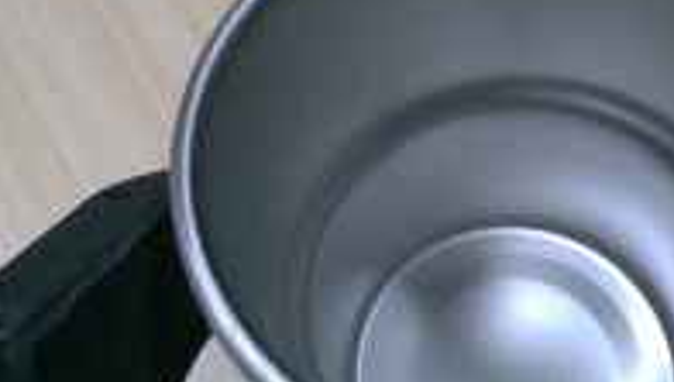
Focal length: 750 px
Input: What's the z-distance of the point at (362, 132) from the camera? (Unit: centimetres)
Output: 10.1cm
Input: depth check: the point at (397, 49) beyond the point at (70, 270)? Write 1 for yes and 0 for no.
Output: 1
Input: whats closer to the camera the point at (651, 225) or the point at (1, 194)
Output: the point at (651, 225)
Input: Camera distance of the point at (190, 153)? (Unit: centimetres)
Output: 7.3cm
